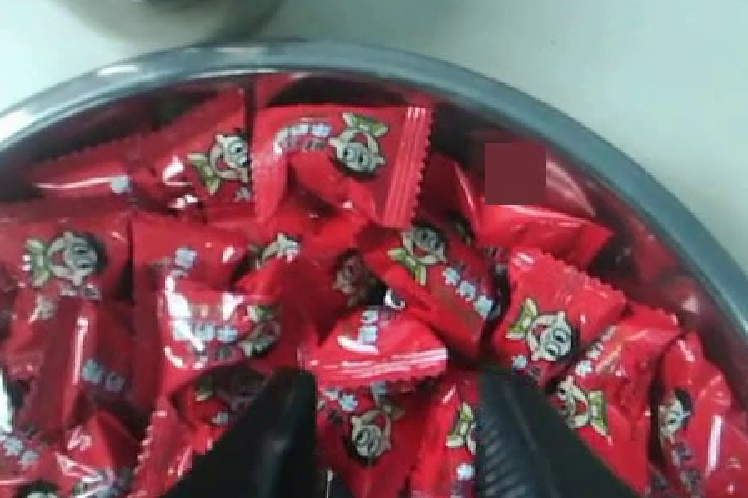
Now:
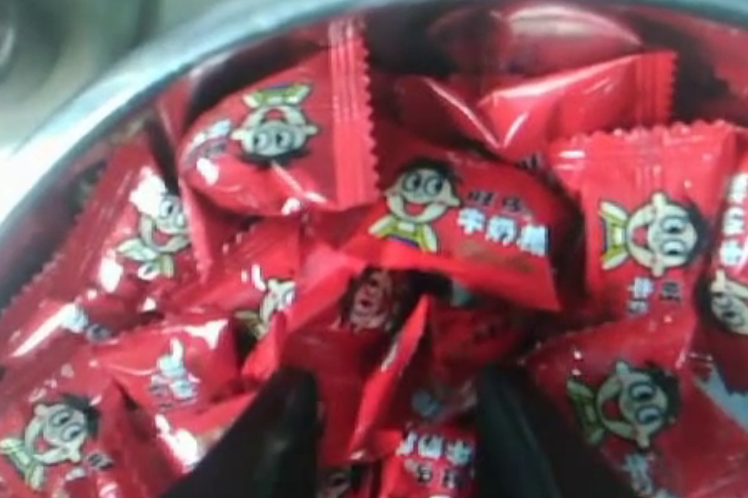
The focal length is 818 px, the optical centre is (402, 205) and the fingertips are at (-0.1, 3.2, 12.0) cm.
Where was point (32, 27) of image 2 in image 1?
out of view
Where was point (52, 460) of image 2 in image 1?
[59, 274]
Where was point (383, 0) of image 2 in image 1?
[464, 103]
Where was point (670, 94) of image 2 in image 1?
[594, 256]
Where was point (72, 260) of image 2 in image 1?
[147, 146]
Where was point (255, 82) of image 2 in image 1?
[347, 104]
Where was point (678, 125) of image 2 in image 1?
[596, 280]
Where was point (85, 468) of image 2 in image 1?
[79, 294]
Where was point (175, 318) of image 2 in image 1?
[204, 226]
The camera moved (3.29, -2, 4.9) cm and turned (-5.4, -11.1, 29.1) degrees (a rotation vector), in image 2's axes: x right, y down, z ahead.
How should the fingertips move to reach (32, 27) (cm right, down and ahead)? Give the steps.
Same point in image 1: out of view, so can't triangulate
Depth ≈ 14.5 cm
Right of the camera = (x - centre x) × depth / focal length = (32 - 402) × 14.5 / 818 = -6.6 cm
Down from the camera = (y - centre y) × depth / focal length = (27 - 205) × 14.5 / 818 = -3.2 cm
Offset = (right, down, depth) - fingertips = (-6.6, -3.2, 14.5) - (-0.1, 3.2, 12.0) = (-6.5, -6.4, 2.5) cm
Between the fingers? no
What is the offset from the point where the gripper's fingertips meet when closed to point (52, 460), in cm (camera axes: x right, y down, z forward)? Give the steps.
Same point in image 1: (59, 274)
Lens distortion: small
With the camera's turn undone = (59, 274) rotated by (5.4, 11.1, -29.1) degrees = (282, 308)
Shift in x = 282 - 52 = 230 px
Pixels from centre = 282 - 402 = -120 px
Depth = (focal length × move right - pixels from centre × move ahead) / shift = (818 × 3.29 - (-120) × 4.9) / 230 = (2691.22 - (-588)) / 230 = 3279.22 / 230 = 14.3 cm
Right of the camera = (x - centre x) × depth / focal length = (52 - 402) × 14.3 / 818 = -6.1 cm
Down from the camera = (y - centre y) × depth / focal length = (460 - 205) × 14.3 / 818 = 4.5 cm
Offset = (right, down, depth) - fingertips = (-6.1, 4.5, 14.3) - (-0.1, 3.2, 12.0) = (-6.0, 1.3, 2.3) cm
Between the fingers? no
